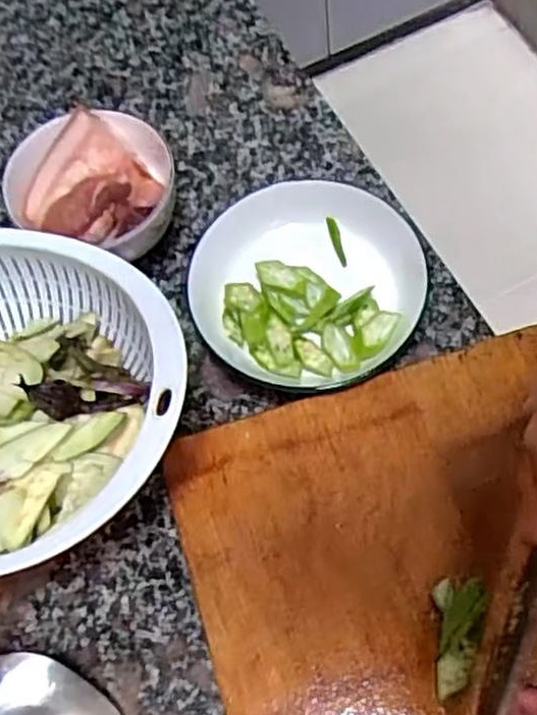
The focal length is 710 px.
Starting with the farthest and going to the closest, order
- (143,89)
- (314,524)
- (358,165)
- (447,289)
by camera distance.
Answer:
(143,89), (358,165), (447,289), (314,524)

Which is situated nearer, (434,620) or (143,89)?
(434,620)

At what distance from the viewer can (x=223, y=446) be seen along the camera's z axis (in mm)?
493

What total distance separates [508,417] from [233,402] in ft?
0.646

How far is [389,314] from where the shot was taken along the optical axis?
0.526 meters

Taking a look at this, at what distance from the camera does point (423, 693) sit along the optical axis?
40.5 centimetres

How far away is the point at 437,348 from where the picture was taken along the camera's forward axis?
1.729 ft

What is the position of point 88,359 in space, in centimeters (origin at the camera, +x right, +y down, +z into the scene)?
(-11.7, 0.4, 49.1)

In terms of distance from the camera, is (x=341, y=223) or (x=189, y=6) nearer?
(x=341, y=223)

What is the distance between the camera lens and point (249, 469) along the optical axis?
0.482m

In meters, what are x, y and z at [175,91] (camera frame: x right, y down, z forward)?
(-0.077, -0.229, 0.670)

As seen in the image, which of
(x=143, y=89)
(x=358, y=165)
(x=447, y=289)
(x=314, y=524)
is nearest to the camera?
(x=314, y=524)

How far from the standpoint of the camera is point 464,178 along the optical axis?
1479 millimetres

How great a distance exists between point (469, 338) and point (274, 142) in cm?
24.1

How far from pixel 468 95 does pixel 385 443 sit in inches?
50.70

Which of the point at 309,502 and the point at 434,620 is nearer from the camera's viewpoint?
the point at 434,620

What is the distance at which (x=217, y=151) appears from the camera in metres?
0.635

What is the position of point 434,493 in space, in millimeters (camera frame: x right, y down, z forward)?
(112, 92, 463)

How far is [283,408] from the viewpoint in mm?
502

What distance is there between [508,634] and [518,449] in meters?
0.136

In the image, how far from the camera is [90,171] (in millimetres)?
564

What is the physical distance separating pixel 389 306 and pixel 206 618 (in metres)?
0.260

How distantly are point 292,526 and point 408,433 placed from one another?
10.1cm
